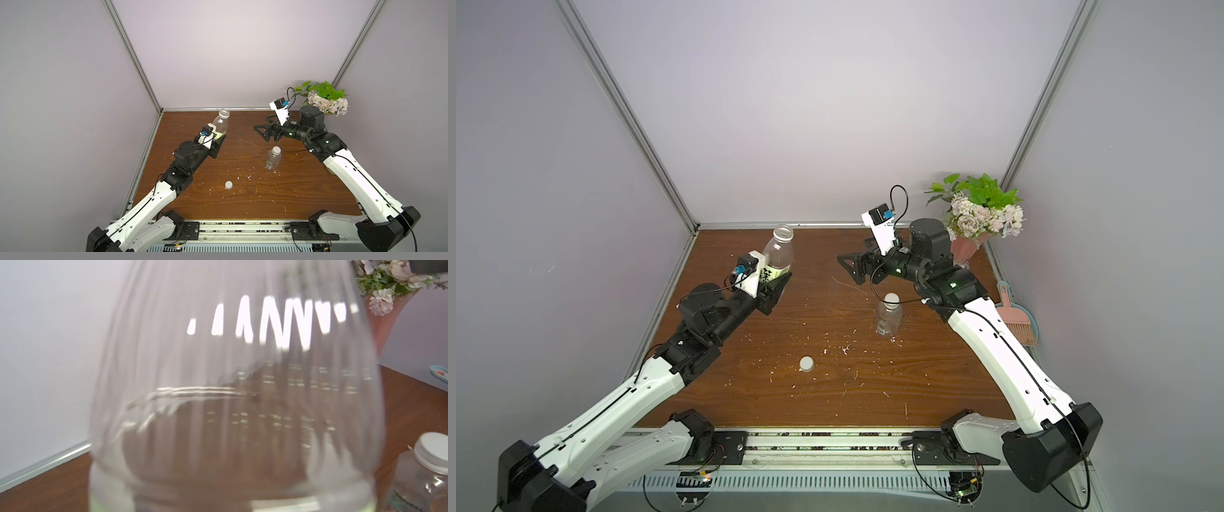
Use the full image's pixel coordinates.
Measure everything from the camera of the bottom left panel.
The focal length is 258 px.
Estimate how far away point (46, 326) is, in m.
0.44
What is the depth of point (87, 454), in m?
0.52
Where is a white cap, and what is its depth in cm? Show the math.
Position in the image: (440, 453)
Edges: (432, 471), (447, 435)
Span in the image = √((447 − 432)² + (471 − 435)²) = 39 px
True span ≈ 4.3 cm
Depth = focal length × true span ÷ span in the image = 258 × 4.3 ÷ 39 = 28.4 cm
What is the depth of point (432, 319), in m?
0.58
